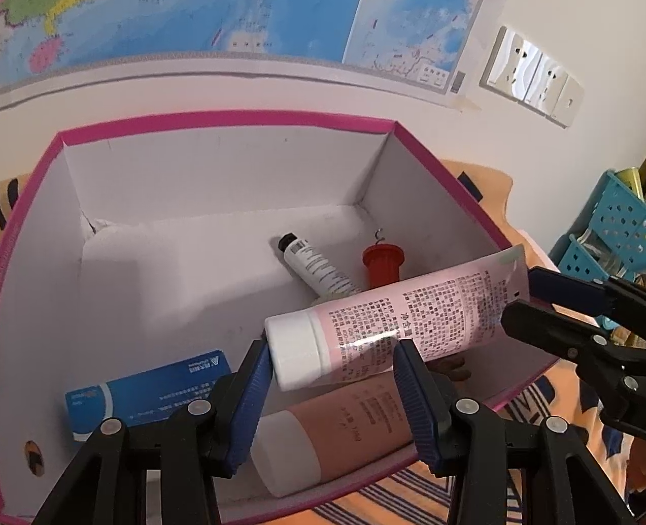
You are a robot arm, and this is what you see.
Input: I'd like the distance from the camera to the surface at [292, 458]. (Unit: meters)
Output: 0.13 m
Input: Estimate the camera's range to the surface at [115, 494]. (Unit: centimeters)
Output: 4 cm
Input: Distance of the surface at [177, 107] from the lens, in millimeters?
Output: 232 mm
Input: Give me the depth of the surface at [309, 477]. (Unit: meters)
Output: 0.12 m
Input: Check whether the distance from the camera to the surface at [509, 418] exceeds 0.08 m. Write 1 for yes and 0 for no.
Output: 1
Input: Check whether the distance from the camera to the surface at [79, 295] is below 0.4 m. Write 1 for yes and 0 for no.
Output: 1
